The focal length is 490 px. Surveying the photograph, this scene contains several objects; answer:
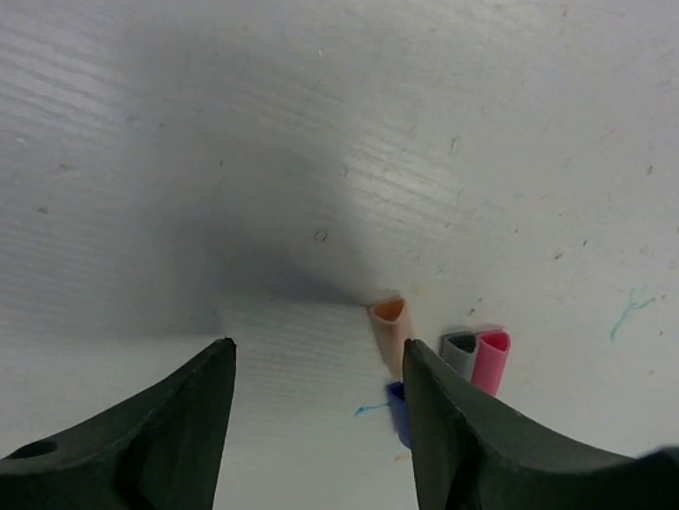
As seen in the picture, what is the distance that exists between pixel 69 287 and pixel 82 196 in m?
0.028

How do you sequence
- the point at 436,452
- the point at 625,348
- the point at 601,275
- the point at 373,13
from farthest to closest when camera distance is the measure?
the point at 625,348, the point at 601,275, the point at 373,13, the point at 436,452

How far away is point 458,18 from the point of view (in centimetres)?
12.6

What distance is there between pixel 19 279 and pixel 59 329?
0.019 meters

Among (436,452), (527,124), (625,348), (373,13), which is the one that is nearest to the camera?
(436,452)

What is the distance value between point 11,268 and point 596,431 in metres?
0.247

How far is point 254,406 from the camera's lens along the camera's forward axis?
176 millimetres

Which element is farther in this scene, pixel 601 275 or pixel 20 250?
pixel 601 275

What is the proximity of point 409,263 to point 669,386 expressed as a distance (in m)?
0.159

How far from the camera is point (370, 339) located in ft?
0.562

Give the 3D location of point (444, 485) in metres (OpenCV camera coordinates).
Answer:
(0.021, 0.045, 0.093)

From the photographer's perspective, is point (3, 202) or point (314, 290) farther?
point (314, 290)

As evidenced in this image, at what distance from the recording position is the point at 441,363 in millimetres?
123

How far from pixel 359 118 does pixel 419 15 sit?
0.096 ft

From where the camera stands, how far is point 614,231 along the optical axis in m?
0.170

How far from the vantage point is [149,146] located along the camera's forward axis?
4.96 inches

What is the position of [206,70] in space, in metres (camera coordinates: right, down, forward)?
(-0.032, -0.044, 0.120)

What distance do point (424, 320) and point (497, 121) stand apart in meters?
0.071

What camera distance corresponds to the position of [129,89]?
119 millimetres

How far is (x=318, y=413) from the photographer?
184 millimetres

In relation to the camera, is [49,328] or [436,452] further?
[49,328]

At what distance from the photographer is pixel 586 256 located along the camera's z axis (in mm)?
173

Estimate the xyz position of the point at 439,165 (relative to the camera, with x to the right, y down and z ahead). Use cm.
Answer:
(3.0, -2.6, 14.5)
